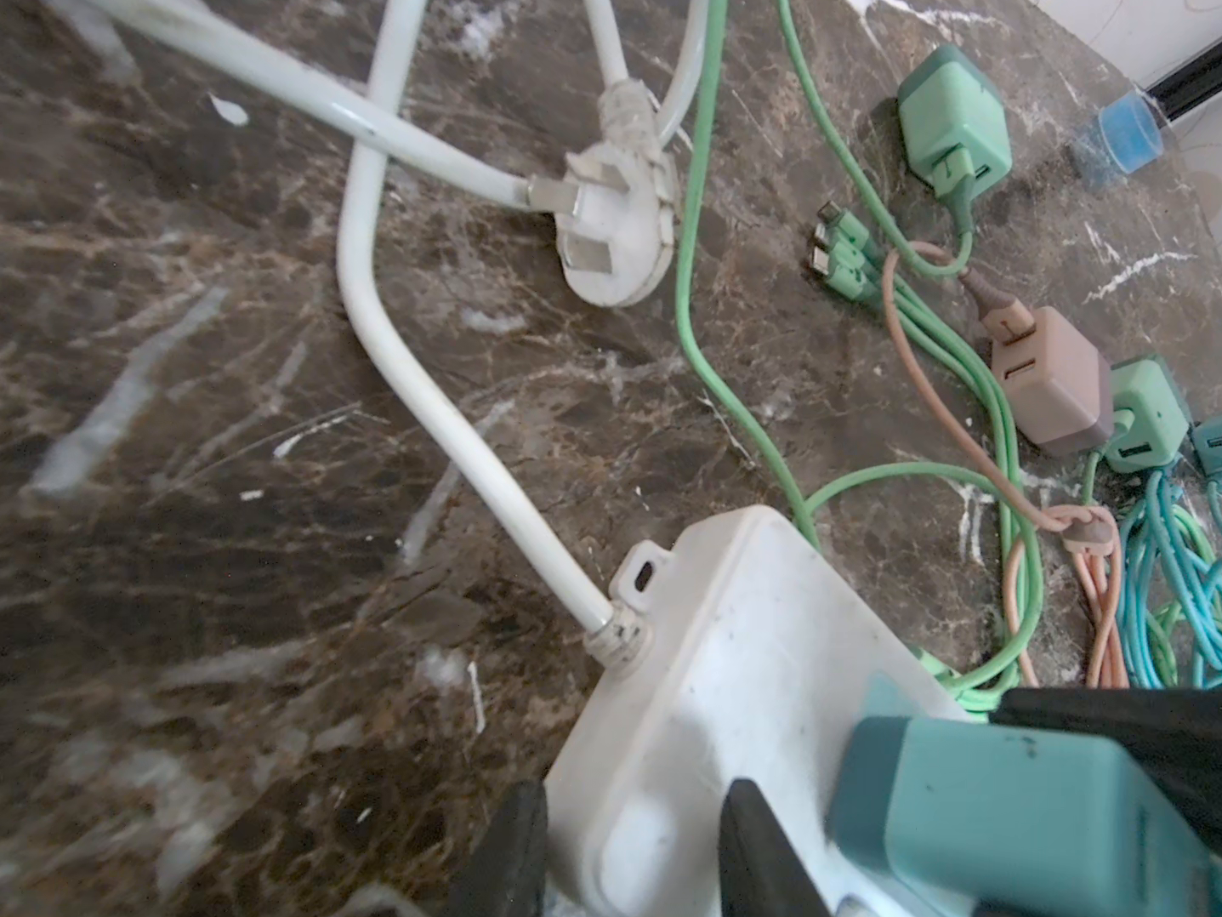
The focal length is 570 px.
If the teal plug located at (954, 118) stays put and the white power strip is nudged sideways toward it, is the white power strip nudged left or right? Return JSON.
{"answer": "right"}
Say the teal plug is blown rightward. Does it drift toward the middle or the edge of the image? Return JSON.
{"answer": "the edge"}
With scissors working up from the picture's bottom, which of the teal plug or the white power strip do they reach first? Return JSON.
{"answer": "the white power strip"}
If the camera fired its flash, would the white power strip catch more of that light than the teal plug? Return JSON.
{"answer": "yes"}
If both were the same real size, which would look smaller in the photo: the teal plug or the white power strip? Return JSON.
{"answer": "the teal plug"}
